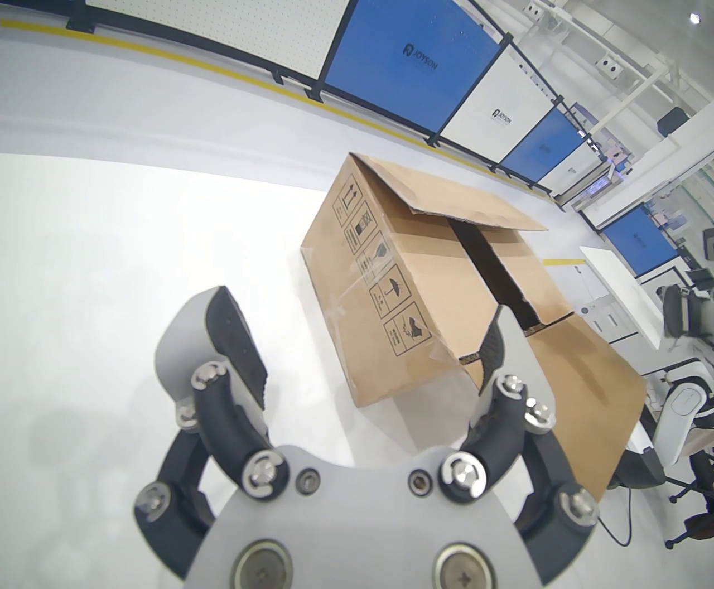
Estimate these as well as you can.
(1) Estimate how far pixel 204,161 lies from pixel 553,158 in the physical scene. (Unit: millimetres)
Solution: around 4939 millimetres
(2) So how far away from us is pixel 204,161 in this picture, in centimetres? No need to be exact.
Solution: around 124 centimetres
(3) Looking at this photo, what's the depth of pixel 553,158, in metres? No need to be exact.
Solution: around 4.06 metres
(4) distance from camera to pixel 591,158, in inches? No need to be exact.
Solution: around 173 inches
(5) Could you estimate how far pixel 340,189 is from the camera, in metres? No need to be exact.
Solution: around 0.30 metres
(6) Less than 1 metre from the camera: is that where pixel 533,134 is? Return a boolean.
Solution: false
